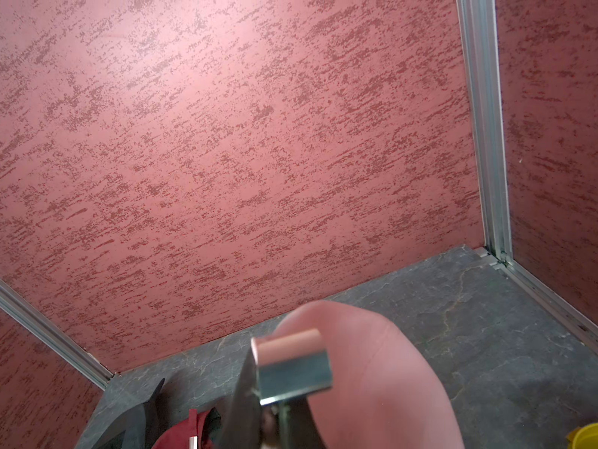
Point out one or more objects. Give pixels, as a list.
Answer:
- pink crown (375, 381)

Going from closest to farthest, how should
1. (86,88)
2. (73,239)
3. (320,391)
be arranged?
(320,391) → (86,88) → (73,239)

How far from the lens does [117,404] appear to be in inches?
26.81

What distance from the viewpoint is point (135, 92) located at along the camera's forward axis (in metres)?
0.42

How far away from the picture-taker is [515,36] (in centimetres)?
39.8

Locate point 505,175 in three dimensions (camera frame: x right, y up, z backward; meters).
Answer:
(0.397, 0.090, -0.539)

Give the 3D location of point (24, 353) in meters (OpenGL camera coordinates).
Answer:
(-0.765, -0.335, -0.622)

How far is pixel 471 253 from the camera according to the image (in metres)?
0.62

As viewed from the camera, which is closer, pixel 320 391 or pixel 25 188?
pixel 320 391

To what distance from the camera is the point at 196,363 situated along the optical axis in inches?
26.81

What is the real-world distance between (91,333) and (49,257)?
273mm

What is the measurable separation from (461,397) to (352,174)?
1.284 ft

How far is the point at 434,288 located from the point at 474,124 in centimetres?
31.8

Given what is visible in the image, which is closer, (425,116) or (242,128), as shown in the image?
(242,128)

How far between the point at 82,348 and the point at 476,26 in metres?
1.22

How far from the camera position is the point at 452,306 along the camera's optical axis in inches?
21.49

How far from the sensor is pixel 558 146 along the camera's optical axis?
41.0 cm

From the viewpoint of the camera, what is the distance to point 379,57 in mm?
447
